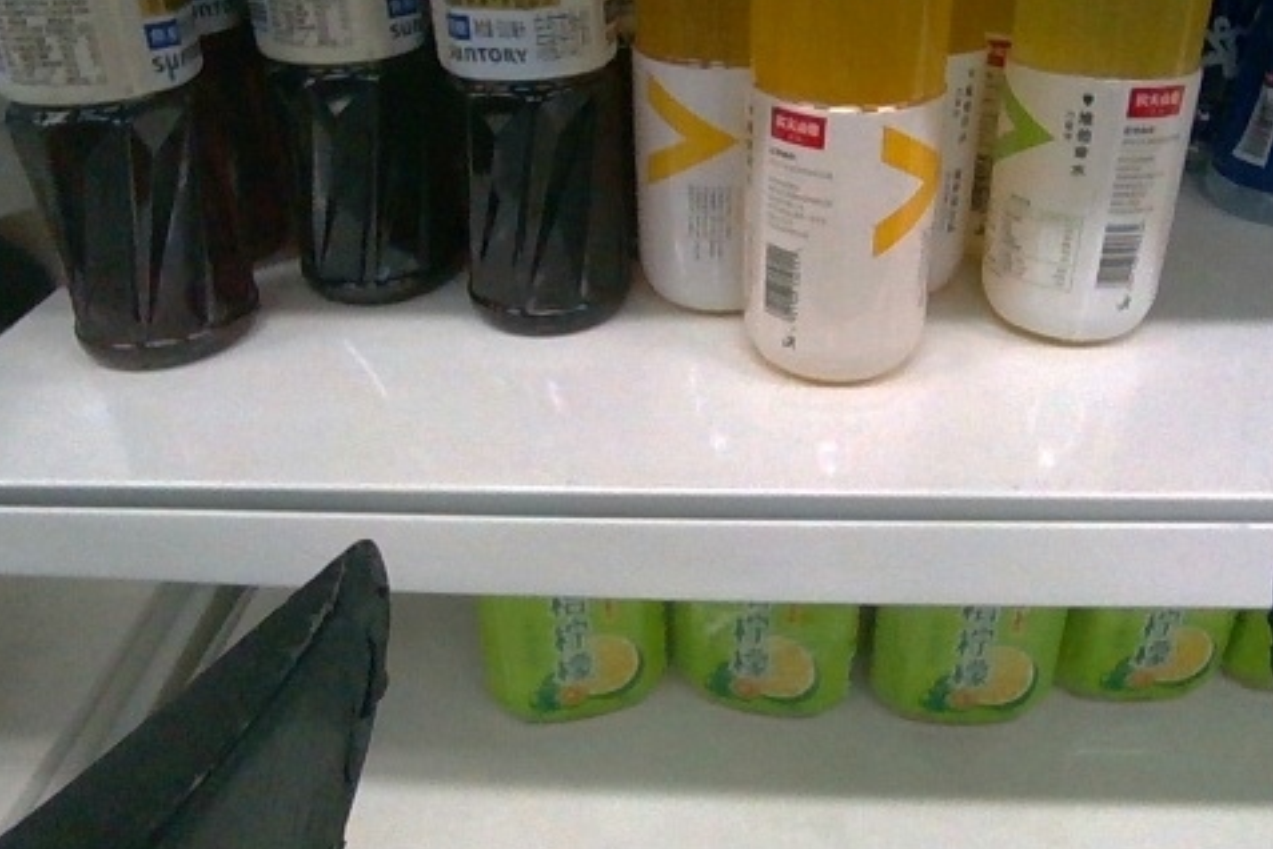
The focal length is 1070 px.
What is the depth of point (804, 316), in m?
0.359
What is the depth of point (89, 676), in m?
0.594
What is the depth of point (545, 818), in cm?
51.5
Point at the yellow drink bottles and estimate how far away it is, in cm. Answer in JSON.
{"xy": [847, 92], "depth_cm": 32.1}
